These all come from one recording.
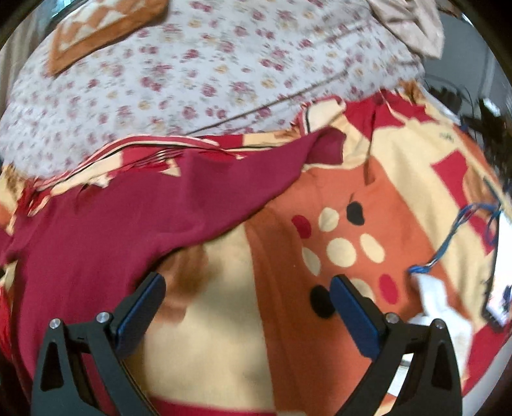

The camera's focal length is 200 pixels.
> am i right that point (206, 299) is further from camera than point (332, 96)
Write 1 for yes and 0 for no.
0
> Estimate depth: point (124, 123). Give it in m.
about 0.336 metres
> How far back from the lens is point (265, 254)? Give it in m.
about 0.197 metres
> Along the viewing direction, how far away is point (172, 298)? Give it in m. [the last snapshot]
about 0.169 metres
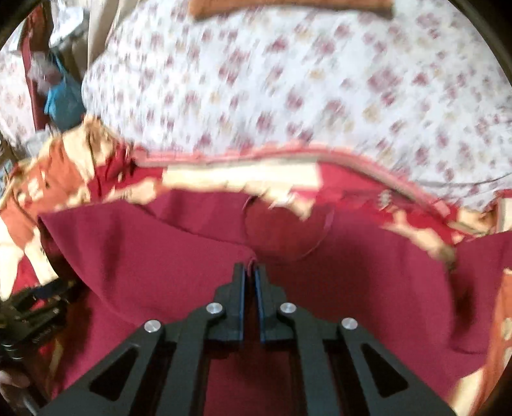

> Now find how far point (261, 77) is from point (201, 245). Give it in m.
about 0.271 metres
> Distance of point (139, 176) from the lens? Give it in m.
about 0.352 metres
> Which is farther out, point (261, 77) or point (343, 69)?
point (261, 77)
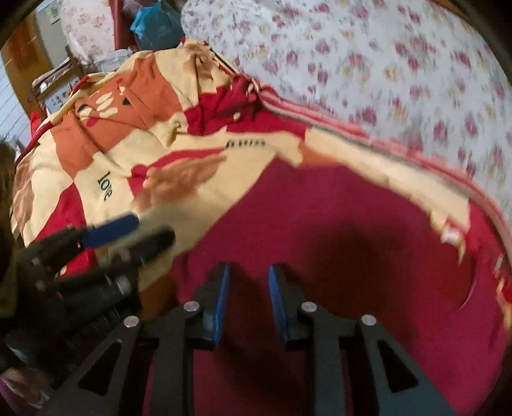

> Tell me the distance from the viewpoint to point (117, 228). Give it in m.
about 0.141 metres
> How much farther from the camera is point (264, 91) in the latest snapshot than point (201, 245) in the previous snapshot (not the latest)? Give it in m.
0.095 metres
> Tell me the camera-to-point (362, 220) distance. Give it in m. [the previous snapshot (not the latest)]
about 0.211 metres
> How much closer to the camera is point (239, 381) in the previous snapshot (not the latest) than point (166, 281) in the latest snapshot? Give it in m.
0.037 metres
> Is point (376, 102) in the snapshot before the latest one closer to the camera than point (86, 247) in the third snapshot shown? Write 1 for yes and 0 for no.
0
